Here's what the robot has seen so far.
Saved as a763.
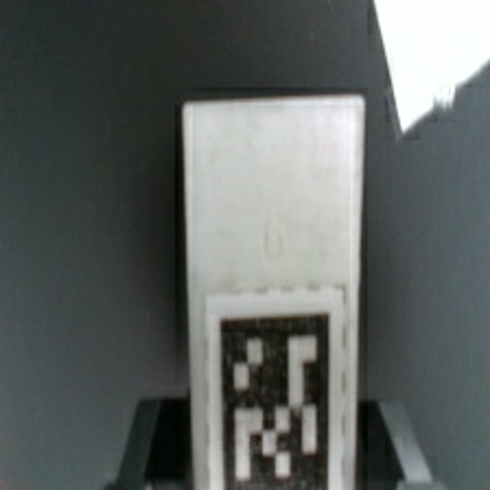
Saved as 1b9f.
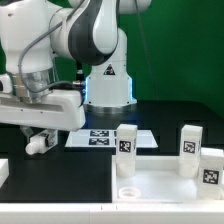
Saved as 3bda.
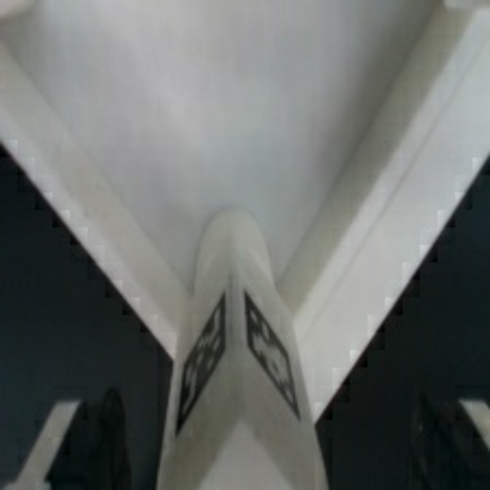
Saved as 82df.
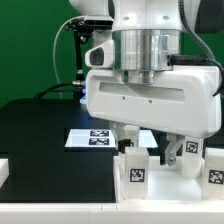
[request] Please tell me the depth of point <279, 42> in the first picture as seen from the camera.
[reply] 8.7cm.
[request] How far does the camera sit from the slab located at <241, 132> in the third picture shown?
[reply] 14.9cm.
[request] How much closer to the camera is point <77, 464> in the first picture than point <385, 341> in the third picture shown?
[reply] 7.5cm.
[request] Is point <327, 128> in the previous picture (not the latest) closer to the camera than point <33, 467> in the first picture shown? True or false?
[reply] False.
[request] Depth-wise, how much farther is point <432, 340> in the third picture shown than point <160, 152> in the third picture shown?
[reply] 2.8cm.
